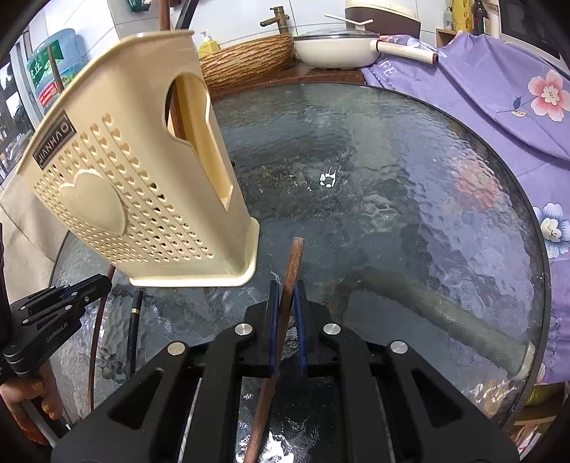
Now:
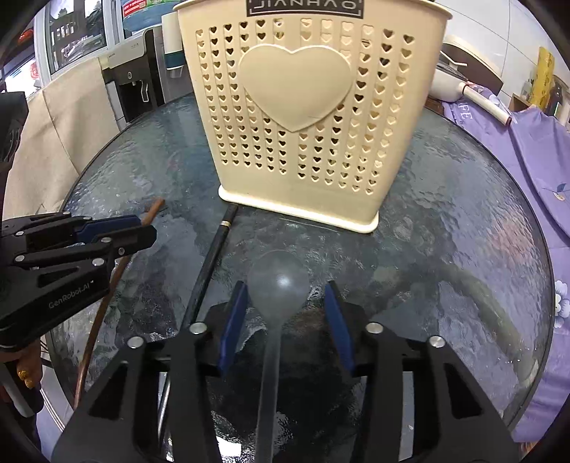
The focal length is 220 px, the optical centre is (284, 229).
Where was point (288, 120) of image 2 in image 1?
[112, 229]
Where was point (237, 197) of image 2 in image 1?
[140, 281]
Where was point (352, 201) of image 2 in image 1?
[207, 265]
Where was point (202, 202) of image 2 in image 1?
[123, 291]
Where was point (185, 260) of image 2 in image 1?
[121, 345]
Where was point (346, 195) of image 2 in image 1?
[198, 263]
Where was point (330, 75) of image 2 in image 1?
[100, 190]
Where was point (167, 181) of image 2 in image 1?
hidden
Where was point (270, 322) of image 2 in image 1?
hidden
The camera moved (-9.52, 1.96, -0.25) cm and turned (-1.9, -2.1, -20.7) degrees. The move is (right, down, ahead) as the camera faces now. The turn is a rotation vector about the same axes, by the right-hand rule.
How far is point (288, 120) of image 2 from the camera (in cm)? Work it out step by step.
Match in image 1: (112, 229)
Lens distortion: too large to triangulate
Depth by eye ≈ 10.9 cm
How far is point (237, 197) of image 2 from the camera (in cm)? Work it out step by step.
Match in image 1: (140, 281)
Lens distortion: too large to triangulate
Depth by eye ≈ 17.5 cm
